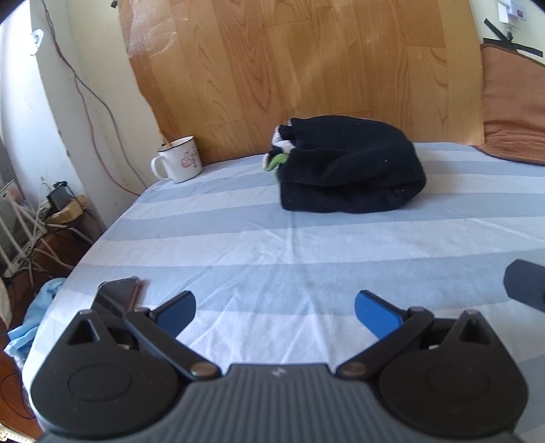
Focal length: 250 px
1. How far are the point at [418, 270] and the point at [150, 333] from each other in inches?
~8.3 inches
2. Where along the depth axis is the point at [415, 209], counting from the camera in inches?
~10.6 inches
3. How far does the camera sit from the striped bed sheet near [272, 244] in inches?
~10.9 inches
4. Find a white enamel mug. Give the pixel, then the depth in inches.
[178, 159], 19.2 inches
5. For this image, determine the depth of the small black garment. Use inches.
~9.8 inches
